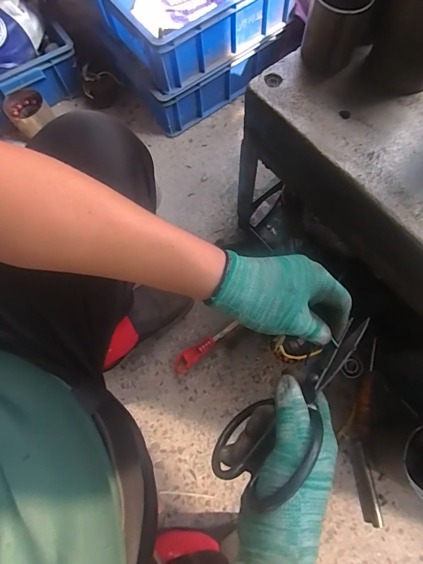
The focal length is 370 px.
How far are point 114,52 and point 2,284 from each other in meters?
0.69

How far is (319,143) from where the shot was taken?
1.366ft

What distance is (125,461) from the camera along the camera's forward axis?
404 mm

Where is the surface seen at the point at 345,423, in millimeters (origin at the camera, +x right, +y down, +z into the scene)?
(269, 278, 758)

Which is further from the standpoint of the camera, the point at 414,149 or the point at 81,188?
the point at 414,149

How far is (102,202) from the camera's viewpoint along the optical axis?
1.082 feet

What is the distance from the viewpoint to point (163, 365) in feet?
2.65

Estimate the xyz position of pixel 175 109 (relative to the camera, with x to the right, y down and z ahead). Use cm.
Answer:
(-8.3, -41.2, 84.0)

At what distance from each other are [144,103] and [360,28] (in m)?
0.65

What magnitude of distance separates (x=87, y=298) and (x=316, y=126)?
344mm

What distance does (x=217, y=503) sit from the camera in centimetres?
74.8

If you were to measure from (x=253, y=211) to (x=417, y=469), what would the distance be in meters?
0.59

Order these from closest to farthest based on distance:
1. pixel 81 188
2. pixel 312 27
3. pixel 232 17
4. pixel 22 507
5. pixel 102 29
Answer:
1. pixel 22 507
2. pixel 81 188
3. pixel 312 27
4. pixel 232 17
5. pixel 102 29

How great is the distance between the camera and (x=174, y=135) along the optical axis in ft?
3.04

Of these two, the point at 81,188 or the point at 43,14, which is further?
the point at 43,14

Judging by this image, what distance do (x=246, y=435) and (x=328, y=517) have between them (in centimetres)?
51.9

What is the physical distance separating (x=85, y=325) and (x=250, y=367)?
0.43m

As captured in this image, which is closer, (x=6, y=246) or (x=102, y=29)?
(x=6, y=246)

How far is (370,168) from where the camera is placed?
16.04 inches

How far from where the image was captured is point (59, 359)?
44.5cm

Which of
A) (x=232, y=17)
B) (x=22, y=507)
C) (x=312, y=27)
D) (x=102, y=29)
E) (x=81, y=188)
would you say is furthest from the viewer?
(x=102, y=29)

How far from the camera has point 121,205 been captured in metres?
0.33

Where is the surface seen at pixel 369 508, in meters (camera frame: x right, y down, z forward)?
(0.295, 0.413, 0.719)
